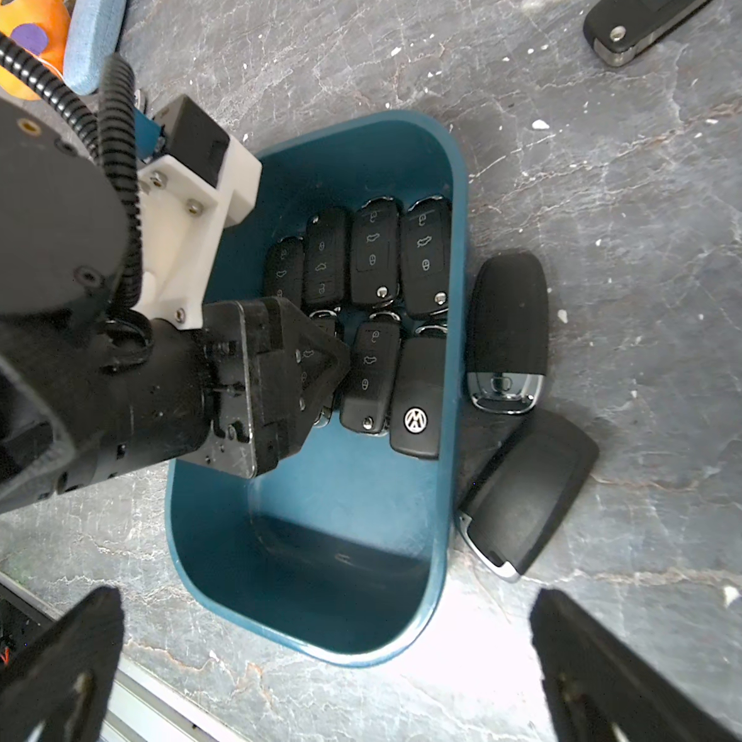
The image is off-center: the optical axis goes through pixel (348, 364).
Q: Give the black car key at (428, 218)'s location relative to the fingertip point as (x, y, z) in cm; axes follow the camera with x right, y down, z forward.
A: [5.5, -13.0, 15.0]
